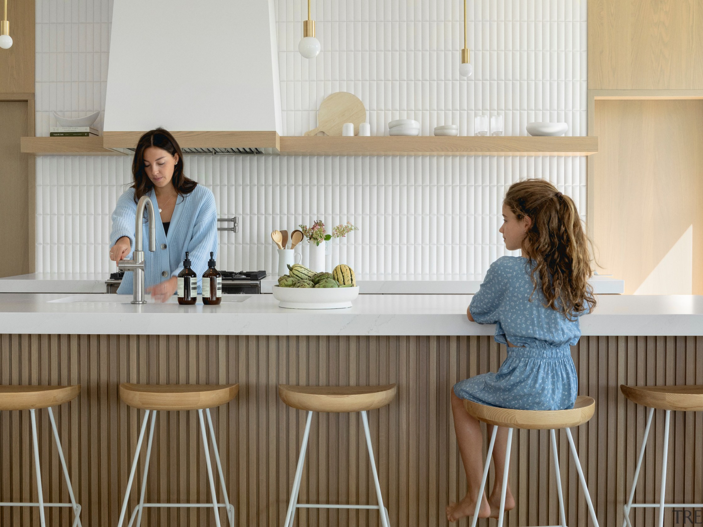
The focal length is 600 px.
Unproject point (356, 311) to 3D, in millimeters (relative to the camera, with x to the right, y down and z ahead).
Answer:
(14, 143, 1790)

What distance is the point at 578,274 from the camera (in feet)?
5.35

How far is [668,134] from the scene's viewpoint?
392cm

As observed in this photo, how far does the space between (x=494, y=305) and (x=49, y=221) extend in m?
3.29

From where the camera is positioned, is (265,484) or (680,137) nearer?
(265,484)

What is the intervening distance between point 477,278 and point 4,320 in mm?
2602

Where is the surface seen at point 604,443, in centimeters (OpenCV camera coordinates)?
(80, 57, 192)

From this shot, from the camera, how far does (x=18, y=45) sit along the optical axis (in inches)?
149

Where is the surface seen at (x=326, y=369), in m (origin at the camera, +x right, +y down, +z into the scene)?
(-0.08, 0.34, 1.89)

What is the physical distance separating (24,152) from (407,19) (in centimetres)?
251

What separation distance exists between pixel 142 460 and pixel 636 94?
3.54 metres

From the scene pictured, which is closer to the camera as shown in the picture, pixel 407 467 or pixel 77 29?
pixel 407 467

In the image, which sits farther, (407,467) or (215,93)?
(215,93)

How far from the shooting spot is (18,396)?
5.36 feet

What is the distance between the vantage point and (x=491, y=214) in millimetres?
3958

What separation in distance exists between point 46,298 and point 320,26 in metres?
2.53

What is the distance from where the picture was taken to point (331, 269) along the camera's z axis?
3.92m

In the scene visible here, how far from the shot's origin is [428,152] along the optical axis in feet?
11.7

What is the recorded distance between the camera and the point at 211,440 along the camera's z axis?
192cm

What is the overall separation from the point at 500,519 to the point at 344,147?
7.83 ft

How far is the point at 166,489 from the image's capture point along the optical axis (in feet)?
6.32
